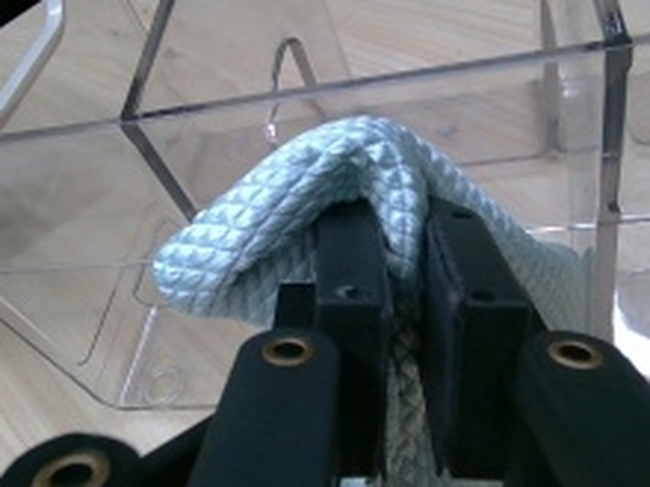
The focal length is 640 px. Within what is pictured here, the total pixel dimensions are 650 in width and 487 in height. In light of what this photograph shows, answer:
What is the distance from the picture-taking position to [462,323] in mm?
72

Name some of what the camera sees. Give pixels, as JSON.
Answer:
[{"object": "organizer", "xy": [595, 143]}]

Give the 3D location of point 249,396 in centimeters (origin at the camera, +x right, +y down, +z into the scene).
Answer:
(-0.7, 1.4, 6.1)

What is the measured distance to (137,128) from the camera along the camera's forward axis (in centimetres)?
10.1

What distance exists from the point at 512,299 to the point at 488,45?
251mm

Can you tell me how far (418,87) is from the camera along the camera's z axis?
0.090 meters

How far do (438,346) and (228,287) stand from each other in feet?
0.107

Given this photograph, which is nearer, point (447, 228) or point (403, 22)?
point (447, 228)

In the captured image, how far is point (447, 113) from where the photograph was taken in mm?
94

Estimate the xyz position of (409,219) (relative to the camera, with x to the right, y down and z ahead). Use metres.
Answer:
(0.012, -0.003, 0.092)

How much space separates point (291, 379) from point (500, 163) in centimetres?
5.4

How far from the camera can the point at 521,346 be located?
7.0cm

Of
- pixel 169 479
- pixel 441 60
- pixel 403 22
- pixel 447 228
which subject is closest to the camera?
pixel 169 479

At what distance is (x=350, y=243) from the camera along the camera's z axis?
8.5 cm

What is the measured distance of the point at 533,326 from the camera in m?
0.073

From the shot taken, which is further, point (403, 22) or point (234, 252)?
point (403, 22)

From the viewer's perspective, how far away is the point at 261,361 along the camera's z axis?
0.217 feet
